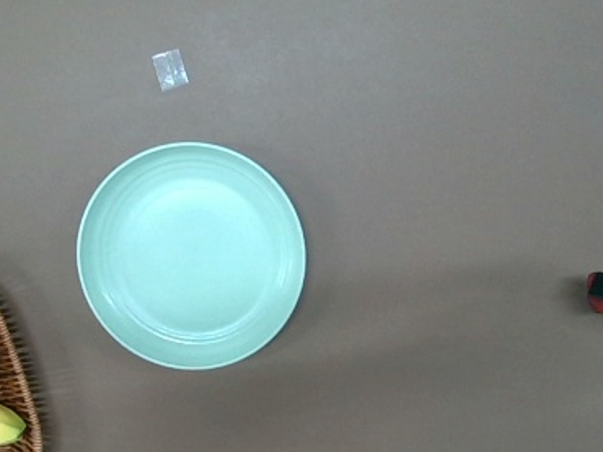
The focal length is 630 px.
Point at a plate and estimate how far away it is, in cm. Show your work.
Position in the image: (191, 255)
Edges: (77, 256), (307, 256)
Size in pixels = 307 − 77 = 230 px
Actual size ≈ 19.9 cm
Depth = focal length × actual size ÷ size in pixels = 630 × 19.9 ÷ 230 = 54.5 cm
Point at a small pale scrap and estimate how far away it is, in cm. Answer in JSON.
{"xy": [168, 70], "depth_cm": 53.6}
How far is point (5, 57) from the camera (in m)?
0.539
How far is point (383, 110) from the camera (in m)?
0.537
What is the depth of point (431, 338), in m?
0.576
